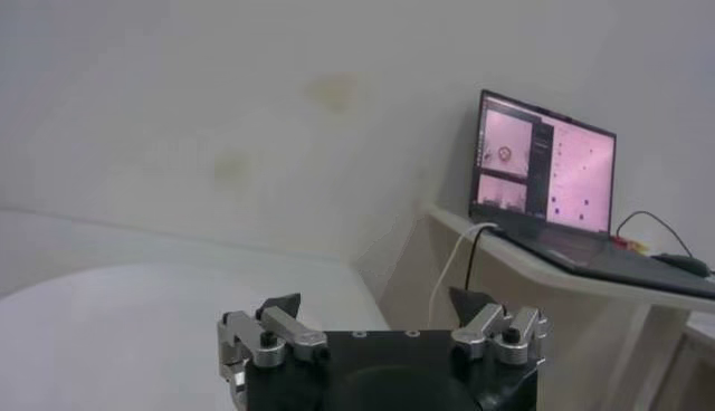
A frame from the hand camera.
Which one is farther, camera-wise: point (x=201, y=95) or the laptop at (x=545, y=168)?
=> the laptop at (x=545, y=168)
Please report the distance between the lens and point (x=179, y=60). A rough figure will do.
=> 61 cm
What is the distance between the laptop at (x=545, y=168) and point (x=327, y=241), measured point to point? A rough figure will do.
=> 47 cm
